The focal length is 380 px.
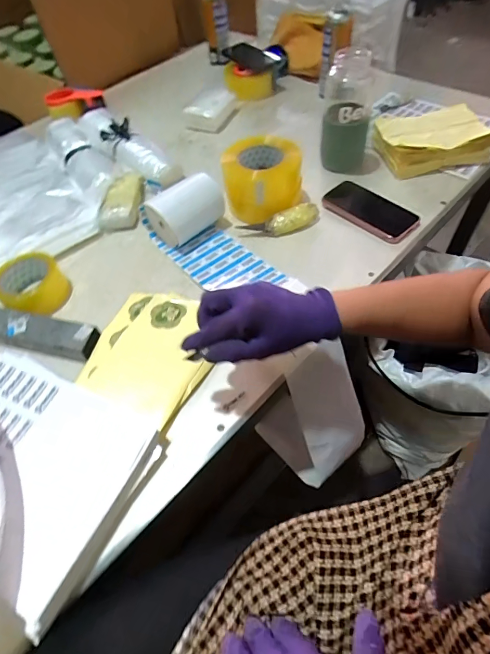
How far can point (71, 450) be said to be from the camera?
446 millimetres

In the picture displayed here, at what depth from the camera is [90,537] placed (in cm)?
39.6

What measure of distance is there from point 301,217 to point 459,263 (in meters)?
0.380

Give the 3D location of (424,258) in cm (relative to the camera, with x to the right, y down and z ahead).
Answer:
(36.8, -14.1, 77.4)

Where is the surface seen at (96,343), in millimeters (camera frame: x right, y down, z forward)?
(-210, 24, 535)

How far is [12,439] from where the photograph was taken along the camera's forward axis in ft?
1.456

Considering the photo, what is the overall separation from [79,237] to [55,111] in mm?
457

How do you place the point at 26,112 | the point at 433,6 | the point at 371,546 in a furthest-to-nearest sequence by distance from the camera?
the point at 433,6 → the point at 26,112 → the point at 371,546

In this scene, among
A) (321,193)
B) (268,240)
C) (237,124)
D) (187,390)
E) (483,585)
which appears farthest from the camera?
(237,124)

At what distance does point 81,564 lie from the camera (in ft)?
1.261

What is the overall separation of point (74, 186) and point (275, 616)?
0.764 metres

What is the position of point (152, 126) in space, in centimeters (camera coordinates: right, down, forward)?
(-22.6, -48.8, 92.3)

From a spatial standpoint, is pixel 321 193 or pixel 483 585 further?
pixel 321 193

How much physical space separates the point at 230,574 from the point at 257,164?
2.040 feet

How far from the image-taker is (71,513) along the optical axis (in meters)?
0.407

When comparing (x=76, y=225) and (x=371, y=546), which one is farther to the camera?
(x=76, y=225)

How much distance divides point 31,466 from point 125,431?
0.353 feet

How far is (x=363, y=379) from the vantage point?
837 mm

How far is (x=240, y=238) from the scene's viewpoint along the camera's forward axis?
660 mm

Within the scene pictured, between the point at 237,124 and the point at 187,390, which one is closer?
the point at 187,390

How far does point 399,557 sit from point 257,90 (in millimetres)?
1011

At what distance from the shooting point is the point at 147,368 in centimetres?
51.2

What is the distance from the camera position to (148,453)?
17.24 inches
